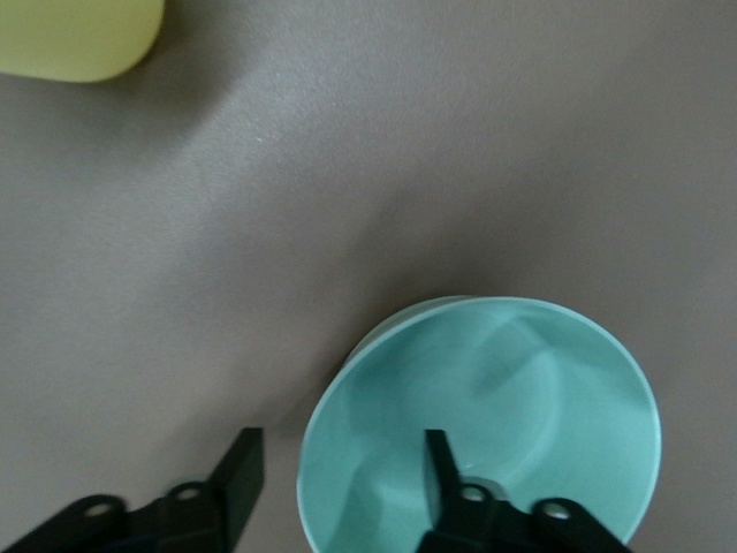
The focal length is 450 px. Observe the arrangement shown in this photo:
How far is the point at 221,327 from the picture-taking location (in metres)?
0.169

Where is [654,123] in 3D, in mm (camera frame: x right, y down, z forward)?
(108, -60, 169)

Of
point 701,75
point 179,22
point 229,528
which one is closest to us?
point 229,528

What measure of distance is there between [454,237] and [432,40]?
0.070 meters

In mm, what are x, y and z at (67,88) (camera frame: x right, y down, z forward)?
(-100, -64, 146)

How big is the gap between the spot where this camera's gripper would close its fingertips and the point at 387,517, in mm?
42

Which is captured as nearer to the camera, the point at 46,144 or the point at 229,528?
the point at 229,528

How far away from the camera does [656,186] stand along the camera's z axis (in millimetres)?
174

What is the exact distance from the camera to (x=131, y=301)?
0.164 metres

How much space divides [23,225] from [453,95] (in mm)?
158

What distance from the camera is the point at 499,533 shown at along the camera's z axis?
104mm

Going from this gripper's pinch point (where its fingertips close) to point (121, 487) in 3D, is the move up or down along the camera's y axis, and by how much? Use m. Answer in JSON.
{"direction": "down", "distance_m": 0.021}

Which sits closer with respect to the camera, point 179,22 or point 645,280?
point 179,22

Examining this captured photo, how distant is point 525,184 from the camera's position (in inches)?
6.65

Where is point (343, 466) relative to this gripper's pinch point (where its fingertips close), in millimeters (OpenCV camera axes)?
(-1, 10, 9)

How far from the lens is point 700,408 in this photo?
0.653 feet

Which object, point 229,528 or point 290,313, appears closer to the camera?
point 229,528

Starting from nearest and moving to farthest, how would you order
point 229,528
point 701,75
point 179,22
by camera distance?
point 229,528
point 179,22
point 701,75

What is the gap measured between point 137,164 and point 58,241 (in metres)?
0.040

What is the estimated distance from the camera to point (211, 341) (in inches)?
6.68

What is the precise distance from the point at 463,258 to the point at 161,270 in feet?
0.370

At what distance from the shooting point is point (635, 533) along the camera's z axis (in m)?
0.211

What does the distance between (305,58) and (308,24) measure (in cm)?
1.1

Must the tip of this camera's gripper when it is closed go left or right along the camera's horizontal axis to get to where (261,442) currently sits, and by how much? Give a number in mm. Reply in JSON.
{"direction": "left", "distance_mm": 28}

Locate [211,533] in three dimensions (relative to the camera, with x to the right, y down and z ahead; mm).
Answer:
(-33, 52, 91)

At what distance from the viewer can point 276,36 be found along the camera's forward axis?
0.489 feet

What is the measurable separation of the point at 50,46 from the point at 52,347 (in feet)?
0.361
